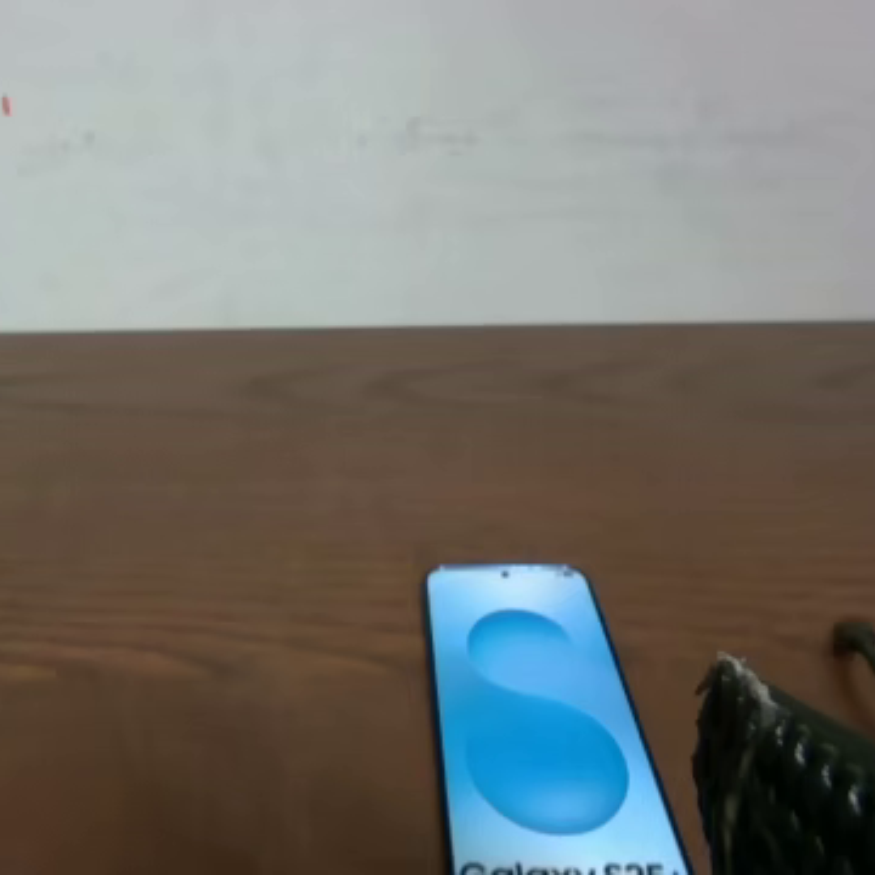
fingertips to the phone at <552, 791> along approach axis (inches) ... 4.7
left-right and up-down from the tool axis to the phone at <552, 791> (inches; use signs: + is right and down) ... 3.0, 6.2
